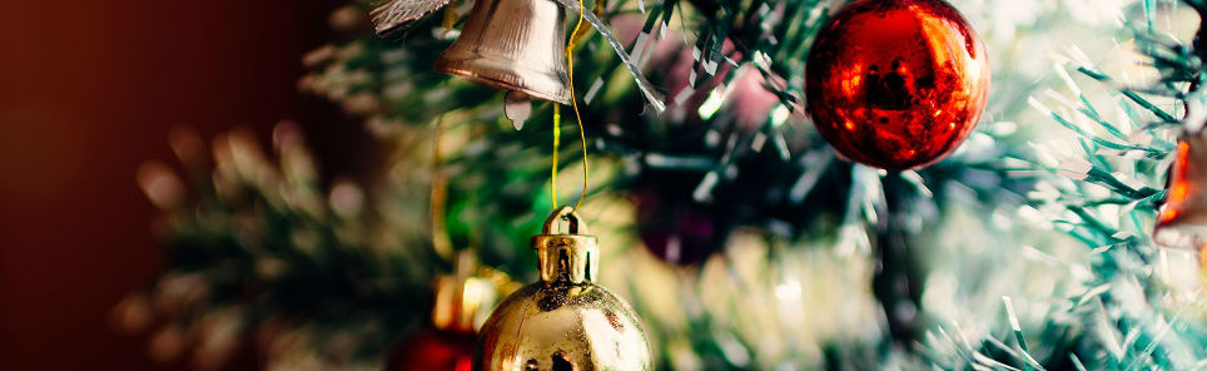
| the hanging string at (438, 197) z-depth | 9.4 inches |
